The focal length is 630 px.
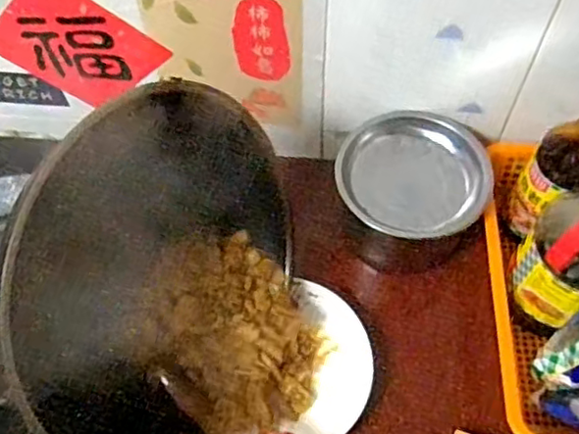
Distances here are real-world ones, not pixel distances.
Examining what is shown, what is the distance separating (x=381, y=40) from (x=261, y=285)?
0.267 meters

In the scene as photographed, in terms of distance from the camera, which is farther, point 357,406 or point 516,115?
point 516,115

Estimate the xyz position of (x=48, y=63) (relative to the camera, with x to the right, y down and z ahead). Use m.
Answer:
(-0.269, -0.172, 0.681)

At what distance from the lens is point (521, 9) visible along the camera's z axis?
560 millimetres

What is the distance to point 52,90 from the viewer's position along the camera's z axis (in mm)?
726

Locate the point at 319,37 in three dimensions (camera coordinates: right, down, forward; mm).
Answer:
(28, -175, 605)

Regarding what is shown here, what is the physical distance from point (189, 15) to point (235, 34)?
48 millimetres

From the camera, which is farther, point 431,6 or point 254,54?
point 254,54

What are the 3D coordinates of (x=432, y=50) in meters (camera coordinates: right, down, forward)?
(0.138, -0.164, 0.617)

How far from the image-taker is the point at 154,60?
659 millimetres

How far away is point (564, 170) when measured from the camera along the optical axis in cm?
59.0

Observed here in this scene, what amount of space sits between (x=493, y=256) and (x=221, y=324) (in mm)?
274

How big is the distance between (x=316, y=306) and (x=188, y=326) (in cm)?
14.1

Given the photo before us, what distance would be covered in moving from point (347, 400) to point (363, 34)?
35.2 centimetres

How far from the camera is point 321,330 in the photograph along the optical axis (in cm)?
65.9

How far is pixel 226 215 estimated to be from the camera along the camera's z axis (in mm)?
622

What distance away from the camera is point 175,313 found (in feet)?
1.963

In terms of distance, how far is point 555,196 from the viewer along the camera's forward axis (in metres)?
0.594

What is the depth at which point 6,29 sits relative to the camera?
0.642 meters

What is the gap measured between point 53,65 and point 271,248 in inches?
12.61

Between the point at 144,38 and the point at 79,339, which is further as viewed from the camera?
the point at 144,38
